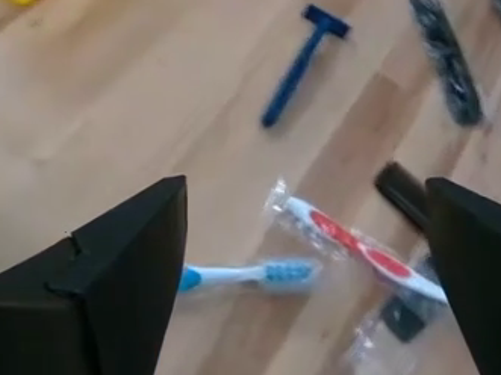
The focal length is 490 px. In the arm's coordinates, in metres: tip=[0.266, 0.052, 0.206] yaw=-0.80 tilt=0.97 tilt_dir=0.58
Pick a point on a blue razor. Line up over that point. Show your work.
Blue razor: at (297, 73)
Where the gripper would land: (186, 352)
Offset right in the picture ≈ 0.060 m
Offset up in the picture ≈ 0.185 m
Picture right, in the arm's axes = (cos(yaw), sin(yaw)) = (cos(-0.80), sin(-0.80)) = (0.697, -0.717)
Picture up, in the arm's axes = (-sin(yaw), cos(yaw)) = (0.717, 0.697)
Move = offset right × picture right + offset up × picture up = 0.060 × (0.697, -0.717) + 0.185 × (0.717, 0.697) = (0.174, 0.086) m
New position = tip + move = (0.266, 0.052) + (0.174, 0.086) = (0.440, 0.138) m
Length of the move = √(0.174² + 0.086²) = 0.194 m
Already lined up (within 0.02 m)? 0.194 ≥ 0.02, so no
